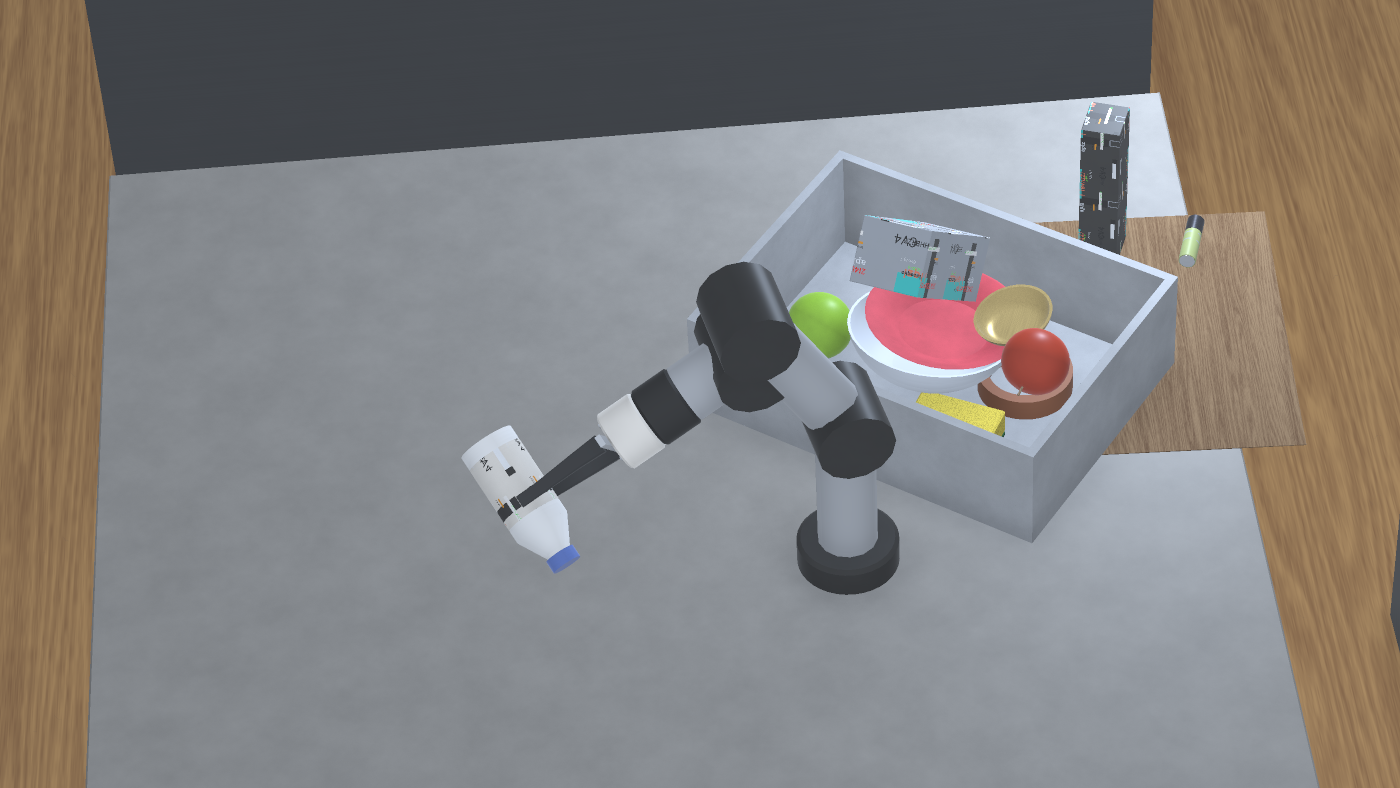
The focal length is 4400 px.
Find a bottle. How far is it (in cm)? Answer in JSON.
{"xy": [510, 479], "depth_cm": 415.8}
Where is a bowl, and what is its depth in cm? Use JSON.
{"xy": [1012, 312], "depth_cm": 448.7}
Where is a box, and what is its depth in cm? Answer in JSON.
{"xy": [1104, 176], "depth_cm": 457.0}
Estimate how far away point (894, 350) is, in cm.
443.9
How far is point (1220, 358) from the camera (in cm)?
454.4
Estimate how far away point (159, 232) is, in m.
4.759
